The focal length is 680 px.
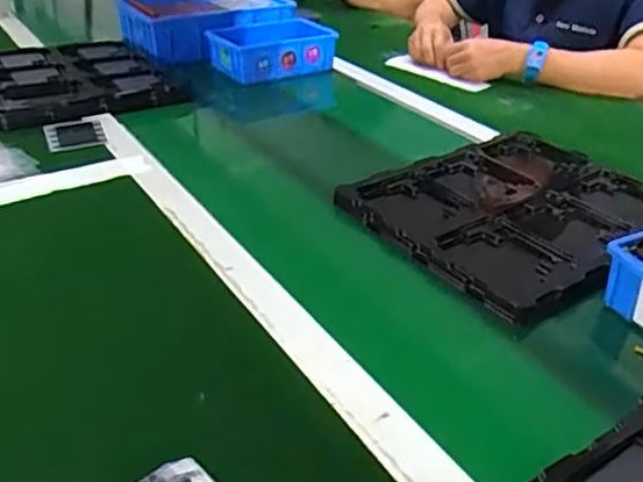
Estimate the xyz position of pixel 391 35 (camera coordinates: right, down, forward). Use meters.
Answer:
(0.152, -0.446, 1.461)

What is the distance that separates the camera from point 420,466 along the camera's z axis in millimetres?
454

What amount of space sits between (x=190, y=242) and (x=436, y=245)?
25.8 cm

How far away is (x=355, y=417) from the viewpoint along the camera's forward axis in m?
0.488

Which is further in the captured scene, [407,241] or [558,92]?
[558,92]

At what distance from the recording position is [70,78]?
1.061 meters

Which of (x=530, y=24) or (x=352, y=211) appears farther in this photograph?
(x=530, y=24)

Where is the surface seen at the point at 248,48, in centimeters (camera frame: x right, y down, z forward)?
(-12.0, -31.7, 111.7)

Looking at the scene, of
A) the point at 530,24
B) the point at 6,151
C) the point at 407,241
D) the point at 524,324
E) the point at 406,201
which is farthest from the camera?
the point at 530,24

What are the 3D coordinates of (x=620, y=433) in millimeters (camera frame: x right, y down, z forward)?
(200, 129, 447)

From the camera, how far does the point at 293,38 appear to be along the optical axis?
118.3cm

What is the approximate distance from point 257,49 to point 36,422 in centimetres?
75.4

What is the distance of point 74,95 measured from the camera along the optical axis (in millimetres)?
1024

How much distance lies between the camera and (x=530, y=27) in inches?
52.78

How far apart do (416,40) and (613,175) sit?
56.3 cm

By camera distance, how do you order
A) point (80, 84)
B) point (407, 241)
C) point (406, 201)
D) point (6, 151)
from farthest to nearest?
1. point (80, 84)
2. point (6, 151)
3. point (406, 201)
4. point (407, 241)

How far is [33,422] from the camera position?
533 millimetres

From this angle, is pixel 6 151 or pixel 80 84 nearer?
pixel 6 151

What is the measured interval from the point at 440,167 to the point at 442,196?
78mm

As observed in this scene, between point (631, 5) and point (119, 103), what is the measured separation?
2.977 ft

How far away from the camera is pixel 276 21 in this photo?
124.6 centimetres

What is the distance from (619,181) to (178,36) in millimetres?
773

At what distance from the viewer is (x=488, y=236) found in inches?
28.05
